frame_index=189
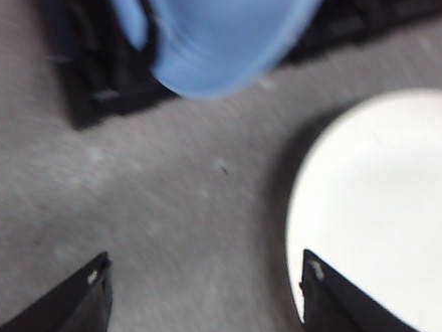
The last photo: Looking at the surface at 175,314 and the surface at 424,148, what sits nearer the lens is the surface at 175,314.
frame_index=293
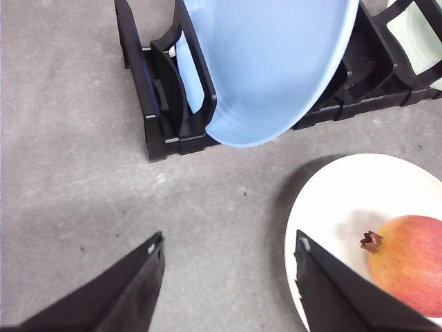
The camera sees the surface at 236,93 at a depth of 29 cm.
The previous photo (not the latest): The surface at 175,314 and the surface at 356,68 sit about 21 cm from each other.
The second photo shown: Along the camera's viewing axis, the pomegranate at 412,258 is 24 cm out.
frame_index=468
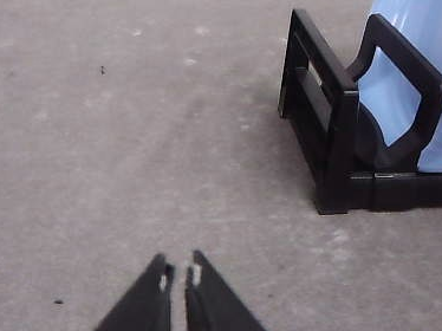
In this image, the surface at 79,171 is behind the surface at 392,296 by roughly 7 cm.
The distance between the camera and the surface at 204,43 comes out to 51 cm.
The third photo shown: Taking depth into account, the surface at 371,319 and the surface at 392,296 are 2 cm apart.
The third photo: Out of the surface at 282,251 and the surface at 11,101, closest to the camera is the surface at 282,251.
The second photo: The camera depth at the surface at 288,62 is 23 cm.
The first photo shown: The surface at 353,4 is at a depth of 31 cm.
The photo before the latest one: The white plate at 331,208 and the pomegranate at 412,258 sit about 8 cm from each other.
